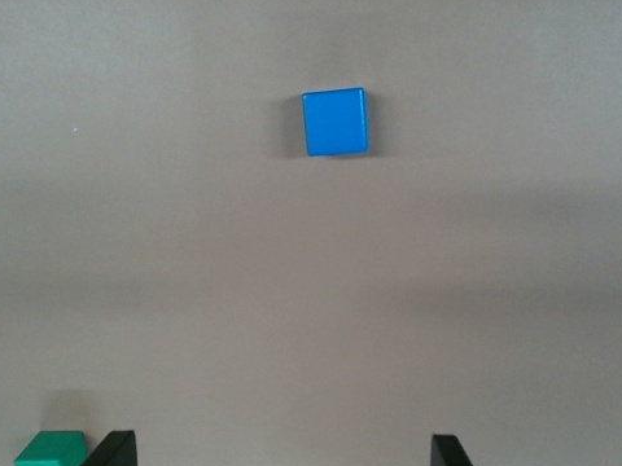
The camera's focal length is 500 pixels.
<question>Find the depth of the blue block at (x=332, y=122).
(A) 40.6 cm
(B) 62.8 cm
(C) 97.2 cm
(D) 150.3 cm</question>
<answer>(A) 40.6 cm</answer>
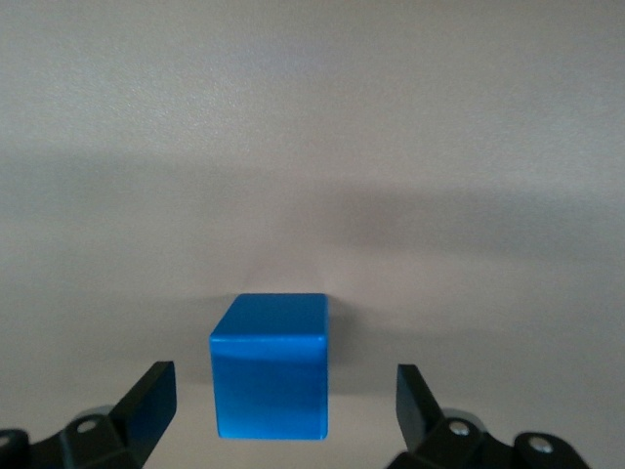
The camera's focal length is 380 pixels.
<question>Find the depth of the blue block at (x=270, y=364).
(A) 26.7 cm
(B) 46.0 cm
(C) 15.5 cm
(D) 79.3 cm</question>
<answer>(C) 15.5 cm</answer>
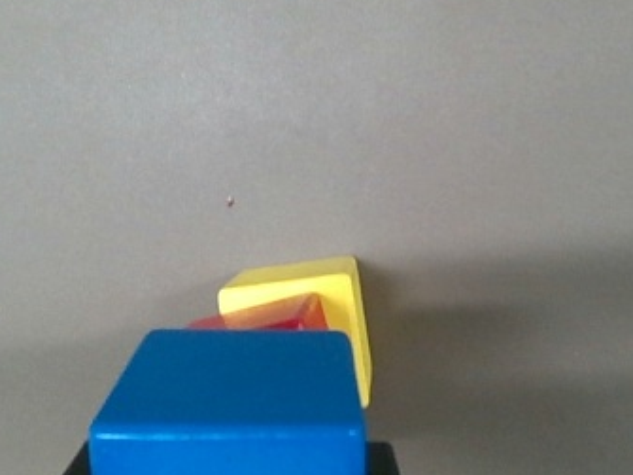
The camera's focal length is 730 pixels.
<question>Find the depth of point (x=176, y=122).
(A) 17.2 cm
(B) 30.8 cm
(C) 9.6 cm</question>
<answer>(B) 30.8 cm</answer>
